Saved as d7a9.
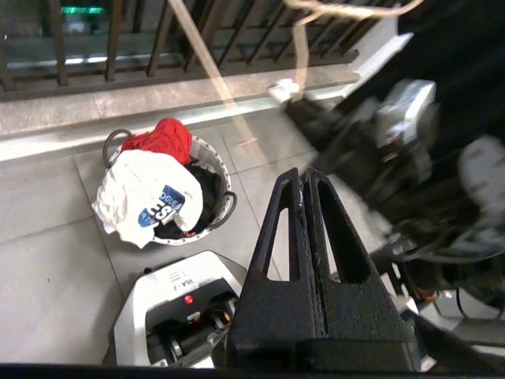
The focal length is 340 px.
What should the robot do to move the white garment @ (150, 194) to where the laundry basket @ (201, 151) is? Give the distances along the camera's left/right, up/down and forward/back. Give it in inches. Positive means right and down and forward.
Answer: 3.4, -5.7, 9.7
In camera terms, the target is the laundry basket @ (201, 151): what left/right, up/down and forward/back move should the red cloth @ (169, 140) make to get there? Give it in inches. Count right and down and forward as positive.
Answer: 3.1, 0.9, 4.4
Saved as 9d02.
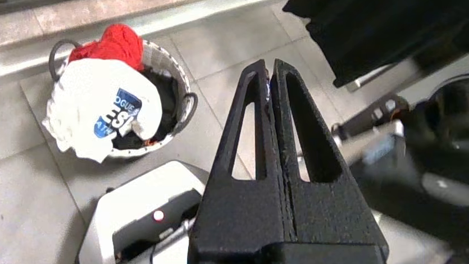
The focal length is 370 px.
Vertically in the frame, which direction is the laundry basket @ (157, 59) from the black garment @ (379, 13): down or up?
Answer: down
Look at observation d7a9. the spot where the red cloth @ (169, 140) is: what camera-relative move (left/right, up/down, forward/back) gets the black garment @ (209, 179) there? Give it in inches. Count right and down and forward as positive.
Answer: -4.3, -4.7, -3.0
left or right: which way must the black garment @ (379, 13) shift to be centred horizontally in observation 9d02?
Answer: left
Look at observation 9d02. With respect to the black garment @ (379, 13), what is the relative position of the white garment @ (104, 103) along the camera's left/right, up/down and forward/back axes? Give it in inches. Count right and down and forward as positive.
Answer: -27.3, 9.0, -0.7
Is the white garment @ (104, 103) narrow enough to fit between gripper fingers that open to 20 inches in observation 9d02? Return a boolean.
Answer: True
